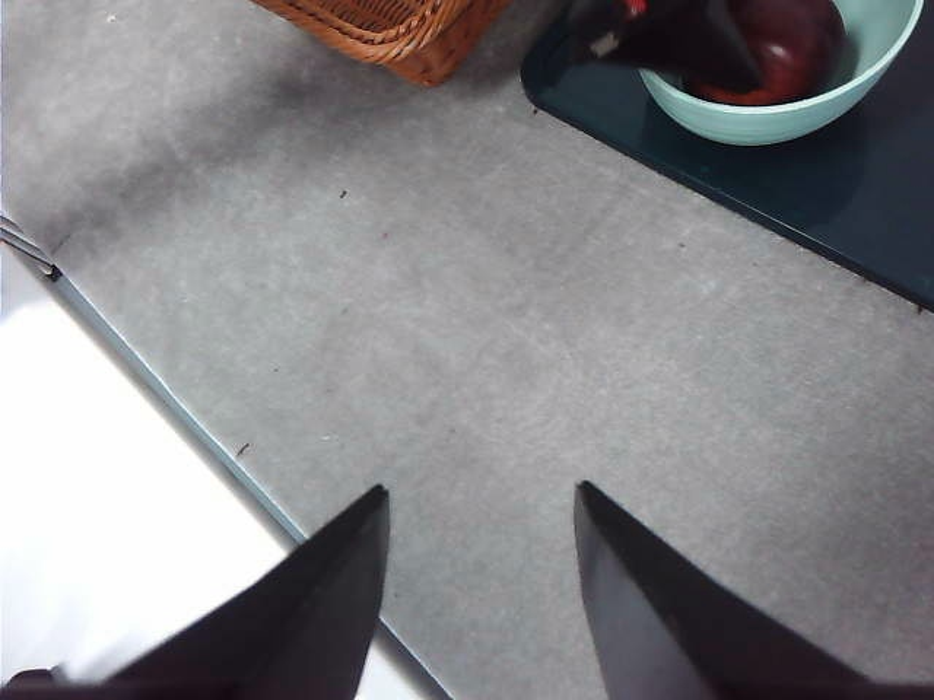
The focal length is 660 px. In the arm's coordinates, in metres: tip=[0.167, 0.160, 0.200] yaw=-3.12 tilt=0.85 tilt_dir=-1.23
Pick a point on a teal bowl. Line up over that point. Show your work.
Teal bowl: pixel (880, 25)
Where the gripper would land: (615, 584)
Offset right in the picture ≈ 0.138 m
Offset up in the picture ≈ 0.223 m
Picture right, in the arm's axes = (cos(yaw), sin(yaw)) = (cos(-3.12), sin(-3.12)) = (-1.000, -0.022)
Picture up, in the arm's axes = (-sin(yaw), cos(yaw)) = (0.022, -1.000)
Move = offset right × picture right + offset up × picture up = 0.138 × (-1.000, -0.022) + 0.223 × (0.022, -1.000) = (-0.133, -0.226) m
Goal = tip + move = (0.167, 0.160) + (-0.133, -0.226) = (0.034, -0.066) m
Distance to move = √((-0.133)² + (-0.226)²) = 0.262 m
Already lined up (within 0.02 m)? 0.262 ≥ 0.02, so no
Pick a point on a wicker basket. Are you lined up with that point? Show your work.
Wicker basket: pixel (416, 37)
Where the gripper would land: (615, 584)
Offset right in the picture ≈ -0.070 m
Offset up in the picture ≈ 0.257 m
Picture right, in the arm's axes = (cos(yaw), sin(yaw)) = (cos(-3.12), sin(-3.12)) = (-1.000, -0.022)
Picture up, in the arm's axes = (-sin(yaw), cos(yaw)) = (0.022, -1.000)
Move = offset right × picture right + offset up × picture up = -0.070 × (-1.000, -0.022) + 0.257 × (0.022, -1.000) = (0.076, -0.255) m
Goal = tip + move = (0.167, 0.160) + (0.076, -0.255) = (0.243, -0.095) m
Distance to move = √(0.076² + (-0.255)²) = 0.266 m
Lined up (within 0.02 m)? 0.266 ≥ 0.02, so no
